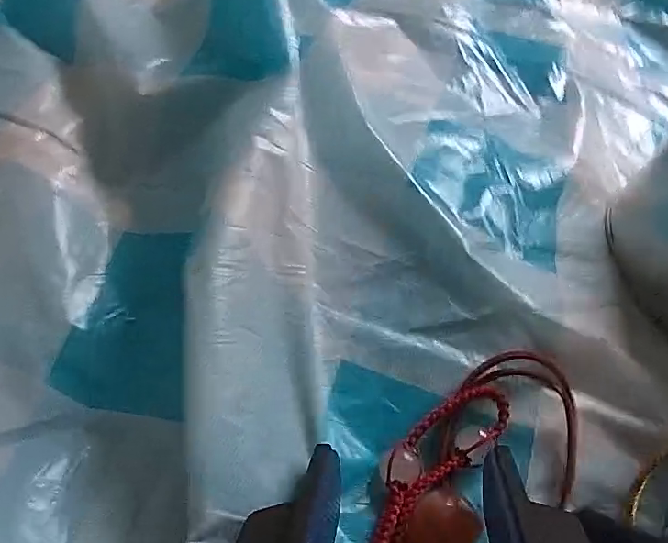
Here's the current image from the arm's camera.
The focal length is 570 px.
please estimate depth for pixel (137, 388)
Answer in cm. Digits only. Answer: 12.9
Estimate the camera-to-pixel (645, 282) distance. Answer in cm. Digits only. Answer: 17.9
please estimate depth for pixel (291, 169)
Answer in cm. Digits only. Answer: 14.3
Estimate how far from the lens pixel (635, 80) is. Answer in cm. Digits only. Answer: 28.3
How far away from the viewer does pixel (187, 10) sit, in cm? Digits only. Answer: 19.1
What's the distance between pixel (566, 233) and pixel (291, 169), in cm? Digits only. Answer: 10.1
